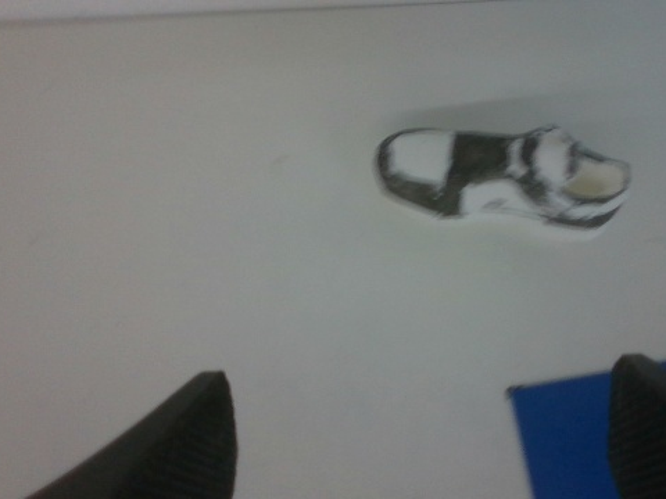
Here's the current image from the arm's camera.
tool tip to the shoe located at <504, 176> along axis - 27.5 centimetres.
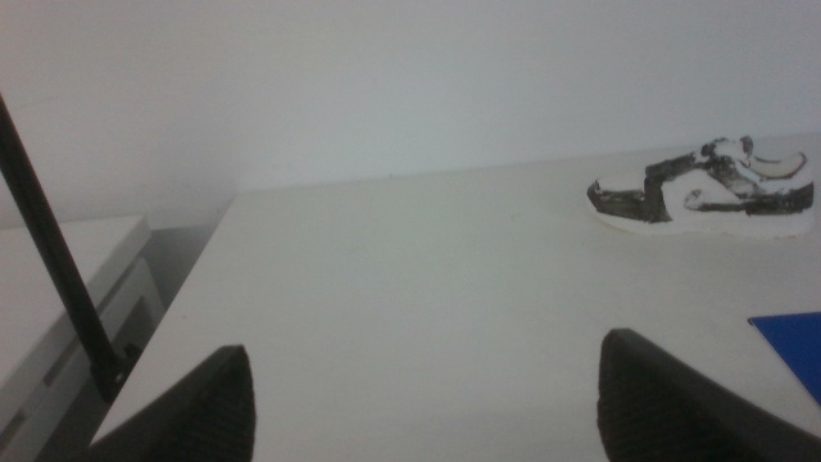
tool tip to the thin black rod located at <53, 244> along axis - 29.4 centimetres.
